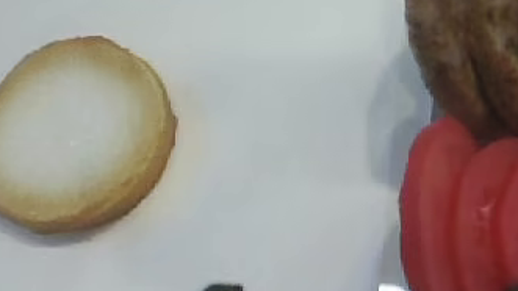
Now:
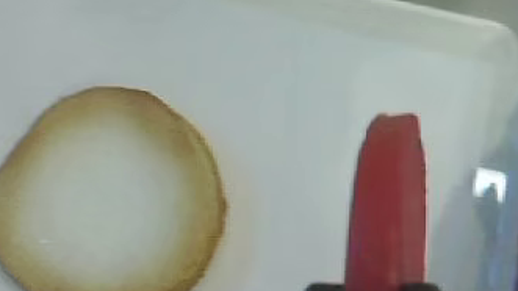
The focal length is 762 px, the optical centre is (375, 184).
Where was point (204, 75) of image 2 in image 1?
[152, 28]
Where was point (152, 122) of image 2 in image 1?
[104, 56]
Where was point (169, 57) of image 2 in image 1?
[122, 20]
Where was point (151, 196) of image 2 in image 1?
[104, 113]
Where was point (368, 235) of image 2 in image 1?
moved
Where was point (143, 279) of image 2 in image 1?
[100, 179]
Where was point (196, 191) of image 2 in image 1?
[144, 102]
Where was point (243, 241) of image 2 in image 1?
[194, 148]
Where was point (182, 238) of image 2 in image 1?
[134, 141]
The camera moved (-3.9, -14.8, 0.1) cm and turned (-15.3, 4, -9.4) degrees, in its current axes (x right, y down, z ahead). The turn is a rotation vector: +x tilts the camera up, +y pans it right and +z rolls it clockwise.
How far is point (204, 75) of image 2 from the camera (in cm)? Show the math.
In image 1: (152, 28)
Lens distortion: small
Without the rotation = (152, 28) rotated by (15.3, -4, 9.4) degrees = (116, -254)
Shift in y = -254 - 75 = -329 px
Pixels from centre = -254 - 184 = -438 px
Depth = (focal length * move down - pixels from centre * move ahead) / shift = (762 * (-14.8) - (-438) * 0.1) / (-329) = (-11277.6 - (-43.8)) / (-329) = -11233.8 / (-329) = 34.1 cm
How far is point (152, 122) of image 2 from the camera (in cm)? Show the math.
In image 1: (104, 56)
Lens distortion: small
Without the rotation = (104, 56) rotated by (15.3, -4, 9.4) degrees = (59, -230)
Shift in y = -230 - 122 = -352 px
Pixels from centre = -230 - 184 = -414 px
Depth = (focal length * move down - pixels from centre * move ahead) / shift = (762 * (-14.8) - (-414) * 0.1) / (-352) = (-11277.6 - (-41.4)) / (-352) = -11236.2 / (-352) = 31.9 cm
